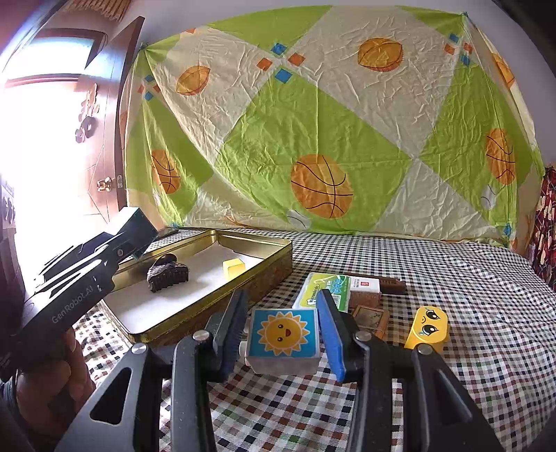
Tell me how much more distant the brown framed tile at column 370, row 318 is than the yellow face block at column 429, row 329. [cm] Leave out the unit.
5.1
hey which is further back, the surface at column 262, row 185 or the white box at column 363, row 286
surface at column 262, row 185
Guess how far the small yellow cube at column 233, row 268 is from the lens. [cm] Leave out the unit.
30.9
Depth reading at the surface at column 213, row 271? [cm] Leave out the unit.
35.4
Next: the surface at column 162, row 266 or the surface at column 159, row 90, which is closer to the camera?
surface at column 162, row 266
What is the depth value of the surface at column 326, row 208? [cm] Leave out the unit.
51.6
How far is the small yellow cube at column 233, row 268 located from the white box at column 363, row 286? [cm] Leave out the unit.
18.4
